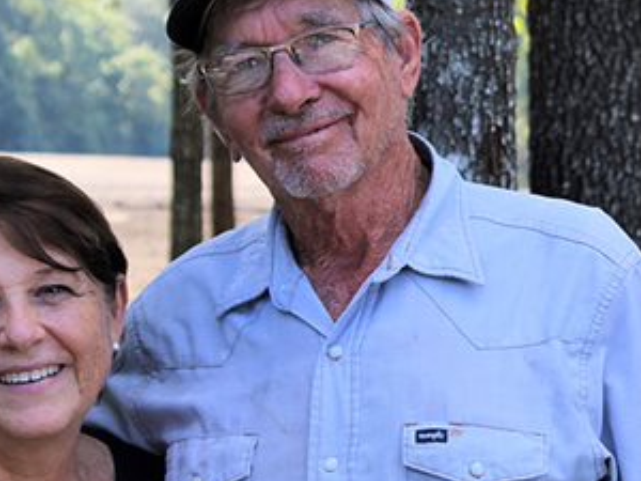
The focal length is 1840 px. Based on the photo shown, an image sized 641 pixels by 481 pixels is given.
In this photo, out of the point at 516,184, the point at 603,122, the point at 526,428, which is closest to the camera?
the point at 526,428

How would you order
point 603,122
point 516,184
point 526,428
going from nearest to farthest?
point 526,428 → point 516,184 → point 603,122

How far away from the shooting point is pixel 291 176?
9.48 ft

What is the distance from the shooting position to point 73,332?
9.18ft

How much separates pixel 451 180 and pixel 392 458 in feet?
1.58

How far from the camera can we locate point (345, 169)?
2867mm

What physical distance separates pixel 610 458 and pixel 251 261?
0.66m

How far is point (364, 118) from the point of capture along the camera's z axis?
114 inches

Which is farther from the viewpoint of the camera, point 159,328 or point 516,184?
point 516,184

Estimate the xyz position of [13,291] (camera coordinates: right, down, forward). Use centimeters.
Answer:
(-45, 8, 277)

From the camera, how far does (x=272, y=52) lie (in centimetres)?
286

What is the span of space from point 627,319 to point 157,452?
84cm

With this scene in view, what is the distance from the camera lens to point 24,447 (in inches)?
110

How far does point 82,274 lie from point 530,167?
3360 mm

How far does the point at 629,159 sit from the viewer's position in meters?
5.87

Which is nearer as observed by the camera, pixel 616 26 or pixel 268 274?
pixel 268 274

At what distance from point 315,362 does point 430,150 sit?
1.47 ft

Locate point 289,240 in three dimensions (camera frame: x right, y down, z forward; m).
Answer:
(-0.05, 0.00, 2.97)

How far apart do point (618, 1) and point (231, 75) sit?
3.20m

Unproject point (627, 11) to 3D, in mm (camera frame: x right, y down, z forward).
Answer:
(982, -734, 5872)

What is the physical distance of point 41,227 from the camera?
2794 millimetres

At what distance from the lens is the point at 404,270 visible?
2.78 meters

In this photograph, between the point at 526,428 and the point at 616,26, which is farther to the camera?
the point at 616,26
